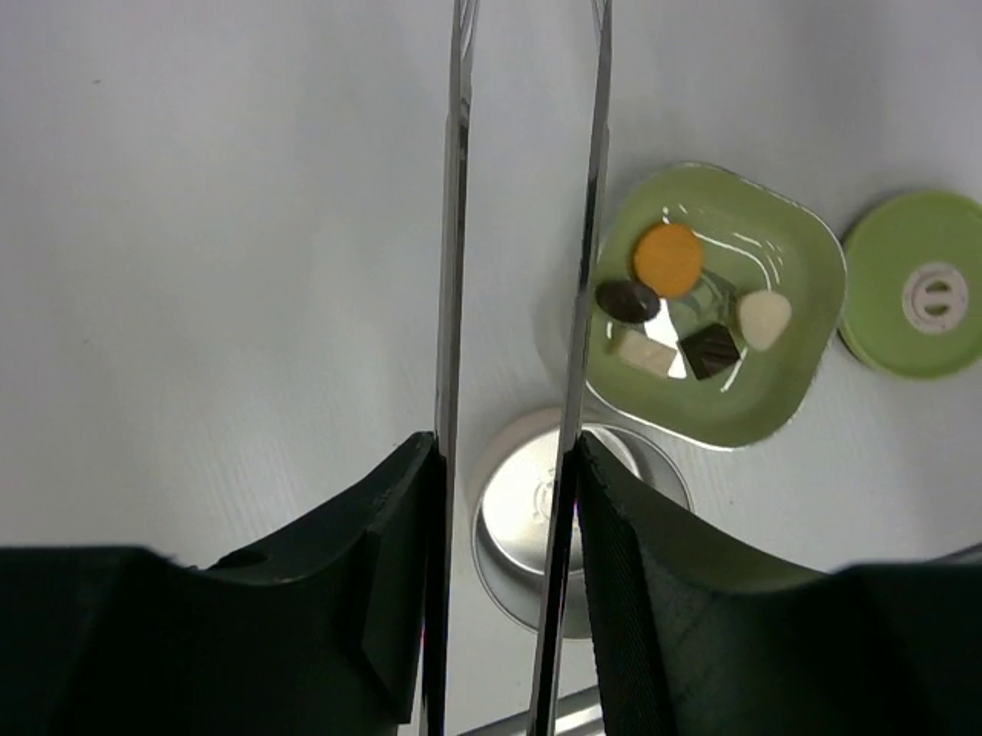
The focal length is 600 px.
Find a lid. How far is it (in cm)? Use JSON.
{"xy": [912, 322], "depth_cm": 36.6}
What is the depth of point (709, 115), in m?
0.352
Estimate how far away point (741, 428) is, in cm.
35.0
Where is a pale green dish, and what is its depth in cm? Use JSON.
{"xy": [761, 238], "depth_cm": 35.0}
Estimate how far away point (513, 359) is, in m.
0.356
